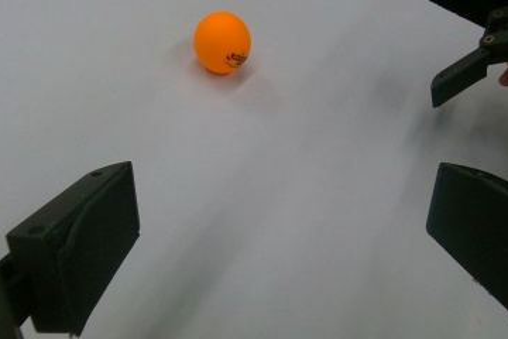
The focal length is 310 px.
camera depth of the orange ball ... 19.8 centimetres
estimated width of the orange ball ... 3.8 centimetres
